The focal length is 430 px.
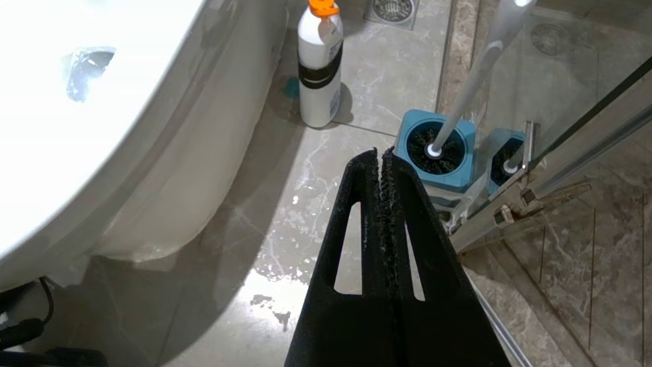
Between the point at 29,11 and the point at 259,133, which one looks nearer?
the point at 29,11

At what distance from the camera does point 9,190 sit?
0.946 feet

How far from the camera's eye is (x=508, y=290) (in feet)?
1.987

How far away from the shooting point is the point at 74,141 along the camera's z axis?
0.993 feet

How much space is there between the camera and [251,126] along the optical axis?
716mm

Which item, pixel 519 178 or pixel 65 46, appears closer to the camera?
pixel 519 178

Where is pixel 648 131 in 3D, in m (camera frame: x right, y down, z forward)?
(0.186, -0.030, 0.245)

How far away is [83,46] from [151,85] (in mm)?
286

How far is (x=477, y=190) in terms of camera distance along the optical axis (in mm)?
511

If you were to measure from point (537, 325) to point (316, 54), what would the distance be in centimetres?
47.3

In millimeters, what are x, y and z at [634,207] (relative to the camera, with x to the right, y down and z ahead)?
(490, 37, 674)

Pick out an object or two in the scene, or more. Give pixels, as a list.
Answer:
- black band (320,65)

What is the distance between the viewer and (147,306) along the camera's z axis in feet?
2.047

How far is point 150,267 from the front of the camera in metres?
0.644

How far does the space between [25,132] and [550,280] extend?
2.318 ft

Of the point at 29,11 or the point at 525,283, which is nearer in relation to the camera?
the point at 29,11

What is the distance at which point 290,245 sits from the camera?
65.8 centimetres

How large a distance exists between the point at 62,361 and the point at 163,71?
45.7cm
